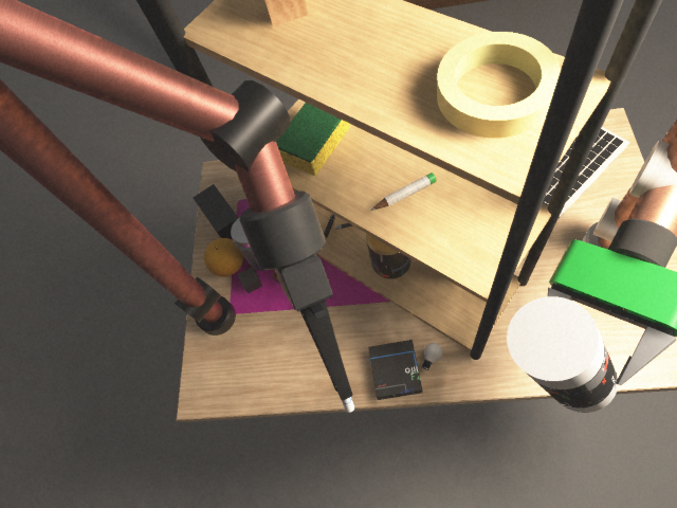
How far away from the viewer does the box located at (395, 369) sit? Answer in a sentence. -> From where the picture was taken, the box located at (395, 369) is about 84.2cm away.
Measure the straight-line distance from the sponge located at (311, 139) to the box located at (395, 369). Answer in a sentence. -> Measured point to point, the sponge located at (311, 139) and the box located at (395, 369) are 40.3cm apart.
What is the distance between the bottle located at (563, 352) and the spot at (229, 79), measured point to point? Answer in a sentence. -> The vector from the bottle located at (563, 352) to the spot at (229, 79) has a length of 232.4cm.
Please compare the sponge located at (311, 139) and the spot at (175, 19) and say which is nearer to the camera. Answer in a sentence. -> Between the spot at (175, 19) and the sponge located at (311, 139), the nearer to the camera turns out to be the spot at (175, 19).
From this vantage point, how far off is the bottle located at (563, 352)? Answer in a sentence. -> The camera's distance to the bottle located at (563, 352) comes out to 43.0cm.
